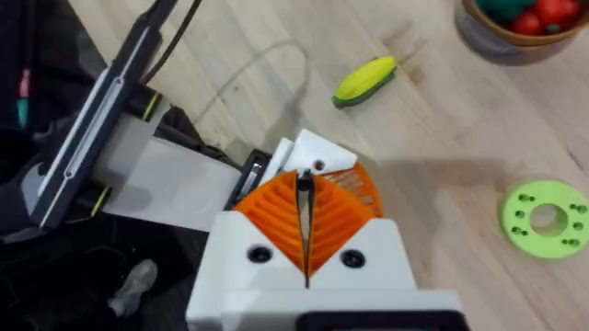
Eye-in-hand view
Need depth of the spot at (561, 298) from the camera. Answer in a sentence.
Its depth is about 15.5 in.
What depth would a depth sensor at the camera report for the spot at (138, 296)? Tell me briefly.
Close to 61.7 in.
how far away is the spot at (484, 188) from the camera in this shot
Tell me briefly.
Somewhere near 16.1 in.
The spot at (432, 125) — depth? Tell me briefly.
Somewhere near 16.6 in.
